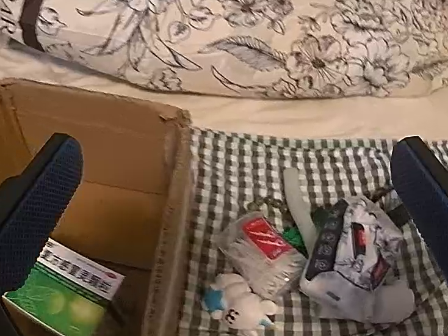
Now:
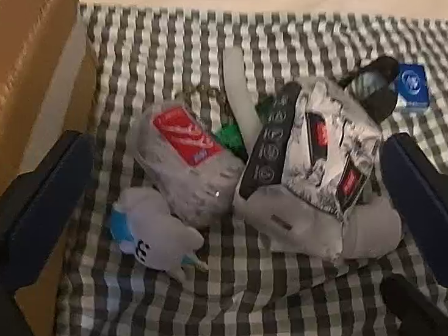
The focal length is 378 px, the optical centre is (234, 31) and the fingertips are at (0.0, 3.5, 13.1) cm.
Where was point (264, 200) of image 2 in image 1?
[322, 281]
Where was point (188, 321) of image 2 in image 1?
out of view
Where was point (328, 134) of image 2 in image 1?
[366, 237]
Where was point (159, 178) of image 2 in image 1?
[240, 267]
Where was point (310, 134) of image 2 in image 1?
[353, 237]
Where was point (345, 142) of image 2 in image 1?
[377, 242]
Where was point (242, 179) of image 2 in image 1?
[306, 268]
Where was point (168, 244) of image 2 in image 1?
[253, 312]
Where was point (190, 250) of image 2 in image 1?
[266, 316]
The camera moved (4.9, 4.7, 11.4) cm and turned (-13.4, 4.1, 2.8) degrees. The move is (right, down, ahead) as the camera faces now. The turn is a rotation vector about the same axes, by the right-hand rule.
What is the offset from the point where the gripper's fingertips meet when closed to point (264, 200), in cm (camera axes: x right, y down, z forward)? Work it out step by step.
Same point in image 1: (322, 281)
Lens distortion: too large to triangulate
Depth by eye: about 21.3 cm
Right of the camera: about 1.8 cm
Down from the camera: about 10.3 cm
From the fingertips = (right, down, depth) - fingertips = (1.8, 10.3, 21.3) - (0.0, 3.5, 13.1) = (1.8, 6.8, 8.2) cm
Between the fingers? no
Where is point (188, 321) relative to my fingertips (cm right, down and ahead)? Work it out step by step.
Same point in image 1: out of view, so can't triangulate
Depth by eye: about 19.6 cm
Right of the camera: about -3.1 cm
Down from the camera: about 19.4 cm
From the fingertips = (right, down, depth) - fingertips = (-3.1, 19.4, 19.6) - (0.0, 3.5, 13.1) = (-3.1, 15.9, 6.5) cm
Between the fingers? no
